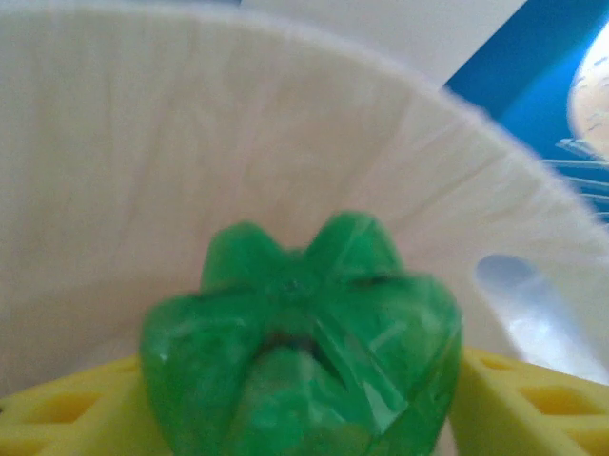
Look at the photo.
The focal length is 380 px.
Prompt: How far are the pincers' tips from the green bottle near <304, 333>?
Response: 2.5 centimeters

